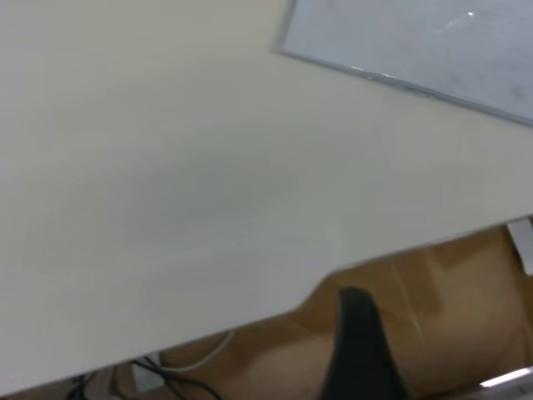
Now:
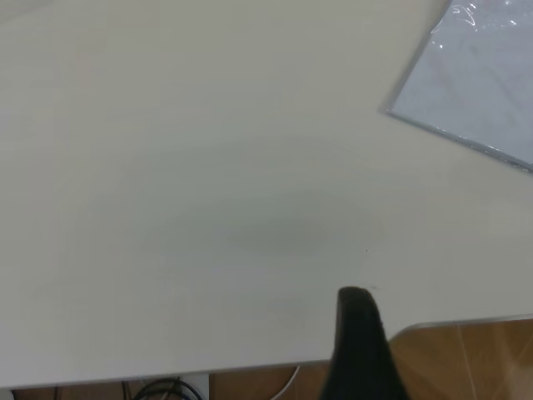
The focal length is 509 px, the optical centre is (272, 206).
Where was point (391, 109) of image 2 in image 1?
[282, 47]
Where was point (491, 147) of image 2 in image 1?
[387, 74]
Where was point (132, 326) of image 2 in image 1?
[42, 328]
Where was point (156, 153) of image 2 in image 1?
[31, 133]
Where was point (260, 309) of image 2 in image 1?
[178, 284]
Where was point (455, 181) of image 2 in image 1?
[356, 116]
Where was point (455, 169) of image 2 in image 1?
[354, 103]
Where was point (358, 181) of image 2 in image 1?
[260, 131]
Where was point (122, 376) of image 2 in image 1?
[41, 382]
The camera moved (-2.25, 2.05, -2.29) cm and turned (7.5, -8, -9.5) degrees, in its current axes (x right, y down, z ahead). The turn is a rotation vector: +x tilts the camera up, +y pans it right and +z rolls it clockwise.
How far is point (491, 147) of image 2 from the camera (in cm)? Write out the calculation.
In image 1: (387, 74)
Lens distortion: small
Corrected for the turn = (387, 74) rotated by (-7.5, 8, 9.5) degrees = (476, 166)
Disparity in y = 166 - 147 = 19 px
Pixels from centre = 166 - 206 = -40 px
Depth = (focal length × move down - pixels from centre × move ahead) / disparity = (509 × 2.05 - (-40) × (-2.29)) / 19 = (1043.45 - 91.6) / 19 = 951.85 / 19 = 50.1 cm
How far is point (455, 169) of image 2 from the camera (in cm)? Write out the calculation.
In image 1: (354, 103)
Lens distortion: small
Corrected for the turn = (354, 103) rotated by (-7.5, 8, 9.5) degrees = (438, 189)
Disparity in y = 189 - 169 = 20 px
Pixels from centre = 189 - 206 = -17 px
Depth = (focal length × move down - pixels from centre × move ahead) / disparity = (509 × 2.05 - (-17) × (-2.29)) / 20 = (1043.45 - 38.93) / 20 = 1004.52 / 20 = 50.2 cm
